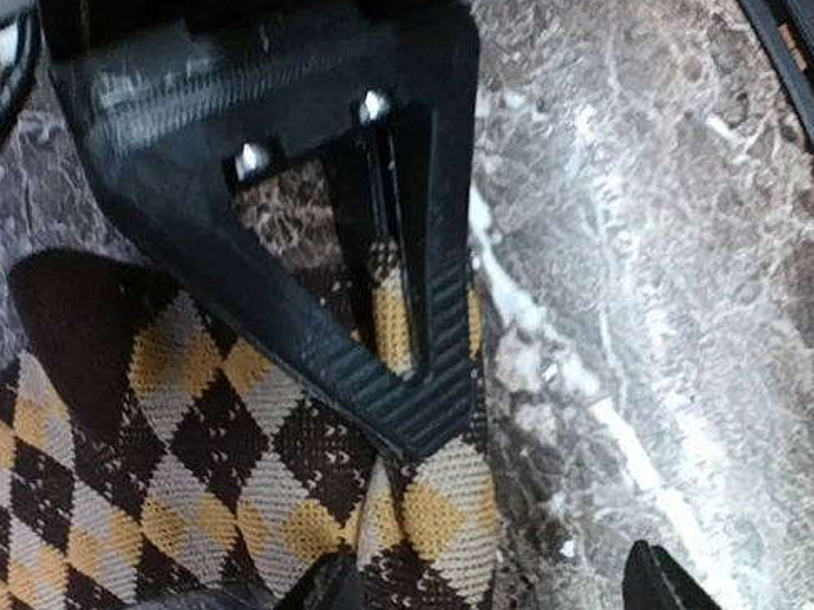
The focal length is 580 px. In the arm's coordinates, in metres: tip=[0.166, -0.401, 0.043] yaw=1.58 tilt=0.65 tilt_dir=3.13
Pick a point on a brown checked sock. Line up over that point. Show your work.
Brown checked sock: at (143, 460)
Spot straight below the gripper: (492, 564)
Error right in the picture: about -0.082 m
Error up in the picture: about 0.016 m
Picture right, in the arm's axes = (cos(yaw), sin(yaw)) = (cos(1.58), sin(1.58)) = (-0.009, 1.000)
Picture up, in the arm's axes = (-sin(yaw), cos(yaw)) = (-1.000, -0.009)
Move = error right * picture right + error up * picture up = -0.082 * (-0.009, 1.000) + 0.016 * (-1.000, -0.009) = (-0.015, -0.082) m
Goal = tip + move = (0.166, -0.401) + (-0.015, -0.082) = (0.151, -0.483) m
Length of the move = sqrt((-0.015)^2 + (-0.082)^2) = 0.083 m
Already lined up (within 0.02 m)? 0.083 >= 0.02, so no
